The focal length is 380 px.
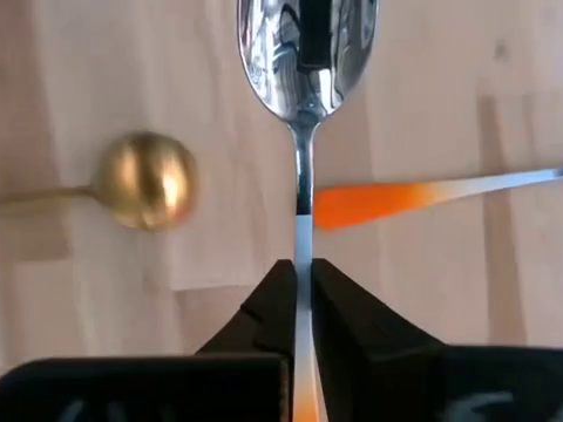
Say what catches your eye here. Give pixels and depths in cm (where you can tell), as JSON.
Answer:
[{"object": "orange handle", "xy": [305, 396]}, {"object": "gold spoon", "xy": [147, 177], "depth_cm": 16.0}]

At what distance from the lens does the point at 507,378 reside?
35 mm

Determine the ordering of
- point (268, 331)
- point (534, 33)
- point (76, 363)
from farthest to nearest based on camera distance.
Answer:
point (534, 33), point (268, 331), point (76, 363)

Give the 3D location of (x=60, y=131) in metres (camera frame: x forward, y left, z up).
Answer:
(0.163, 0.098, 0.035)

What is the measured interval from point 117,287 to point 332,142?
11.6 centimetres

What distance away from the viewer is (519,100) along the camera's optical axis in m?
0.157

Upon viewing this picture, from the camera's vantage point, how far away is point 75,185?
0.545 feet

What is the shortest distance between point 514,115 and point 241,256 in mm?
127

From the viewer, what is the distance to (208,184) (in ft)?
0.539

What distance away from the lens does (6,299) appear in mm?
173

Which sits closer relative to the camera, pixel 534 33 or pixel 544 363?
pixel 544 363

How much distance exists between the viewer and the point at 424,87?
0.158m

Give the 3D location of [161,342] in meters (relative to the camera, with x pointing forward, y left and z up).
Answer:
(0.173, 0.056, -0.061)

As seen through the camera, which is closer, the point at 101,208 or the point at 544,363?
the point at 544,363

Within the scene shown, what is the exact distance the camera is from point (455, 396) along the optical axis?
0.037 m

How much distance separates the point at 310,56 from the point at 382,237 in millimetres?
91

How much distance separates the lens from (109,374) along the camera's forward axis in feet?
0.110
